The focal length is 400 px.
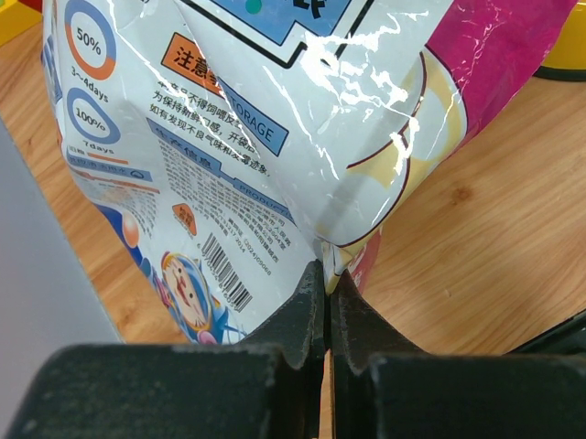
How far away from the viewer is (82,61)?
0.501 feet

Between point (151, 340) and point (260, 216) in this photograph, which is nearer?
point (260, 216)

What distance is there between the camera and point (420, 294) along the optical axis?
304mm

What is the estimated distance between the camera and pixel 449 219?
0.296m

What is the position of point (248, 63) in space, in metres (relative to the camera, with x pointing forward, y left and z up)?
(0.105, 0.011, 0.041)

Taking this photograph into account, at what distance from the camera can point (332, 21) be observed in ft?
0.319

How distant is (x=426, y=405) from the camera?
31mm

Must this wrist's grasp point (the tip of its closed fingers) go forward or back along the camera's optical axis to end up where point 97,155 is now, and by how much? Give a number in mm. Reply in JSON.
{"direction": "forward", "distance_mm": 26}

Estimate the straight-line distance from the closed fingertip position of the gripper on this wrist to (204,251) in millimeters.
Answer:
61

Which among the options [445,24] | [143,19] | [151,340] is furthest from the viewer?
[151,340]

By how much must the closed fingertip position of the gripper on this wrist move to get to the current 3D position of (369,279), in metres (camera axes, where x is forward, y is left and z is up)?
(0.171, -0.049, -0.030)

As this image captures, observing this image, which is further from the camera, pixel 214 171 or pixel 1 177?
pixel 1 177

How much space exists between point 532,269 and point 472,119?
8.98 inches

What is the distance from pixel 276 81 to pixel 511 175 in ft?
0.793

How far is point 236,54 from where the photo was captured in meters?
0.106

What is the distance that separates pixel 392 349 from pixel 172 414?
50 mm

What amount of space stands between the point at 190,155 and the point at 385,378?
125 mm

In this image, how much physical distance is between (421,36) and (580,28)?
222mm

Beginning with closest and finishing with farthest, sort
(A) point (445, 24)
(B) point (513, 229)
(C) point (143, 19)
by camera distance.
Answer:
(A) point (445, 24) → (C) point (143, 19) → (B) point (513, 229)

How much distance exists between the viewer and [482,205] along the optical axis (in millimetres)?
286

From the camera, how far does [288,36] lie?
10.1 cm

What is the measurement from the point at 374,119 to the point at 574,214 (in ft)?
0.809

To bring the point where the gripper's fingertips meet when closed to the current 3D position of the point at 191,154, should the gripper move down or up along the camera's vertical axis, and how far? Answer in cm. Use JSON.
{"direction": "up", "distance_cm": 4.2}

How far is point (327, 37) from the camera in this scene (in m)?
0.098

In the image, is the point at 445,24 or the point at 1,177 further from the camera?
the point at 1,177

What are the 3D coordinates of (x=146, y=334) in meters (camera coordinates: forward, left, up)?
(0.401, 0.143, -0.113)

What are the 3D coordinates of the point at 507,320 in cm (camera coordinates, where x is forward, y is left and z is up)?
(27.9, -16.0, -7.6)
